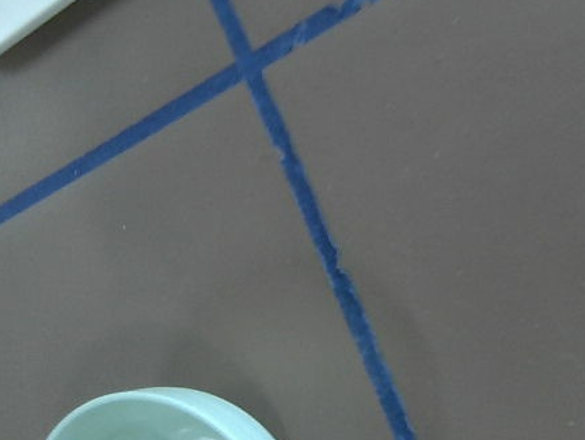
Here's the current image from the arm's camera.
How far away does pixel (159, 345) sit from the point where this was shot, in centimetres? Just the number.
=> 32.7
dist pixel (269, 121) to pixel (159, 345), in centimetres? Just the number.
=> 12.8
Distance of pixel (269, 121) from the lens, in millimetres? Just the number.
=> 295
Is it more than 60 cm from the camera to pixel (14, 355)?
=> no
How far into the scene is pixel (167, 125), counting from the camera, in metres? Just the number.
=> 0.317
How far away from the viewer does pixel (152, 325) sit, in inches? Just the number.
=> 12.9
